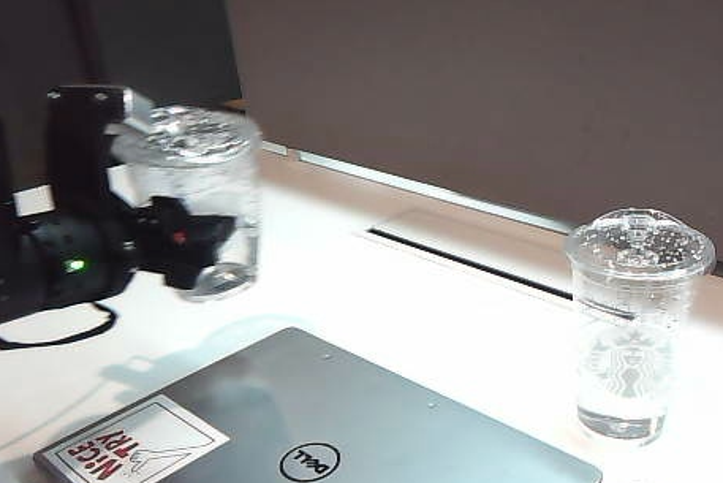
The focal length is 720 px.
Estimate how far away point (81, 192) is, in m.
0.451
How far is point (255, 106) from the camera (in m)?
1.177
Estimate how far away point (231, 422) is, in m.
0.536
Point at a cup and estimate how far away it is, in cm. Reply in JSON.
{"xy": [636, 260], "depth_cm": 45.7}
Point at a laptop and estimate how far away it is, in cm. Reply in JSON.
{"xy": [296, 482], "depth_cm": 47.6}
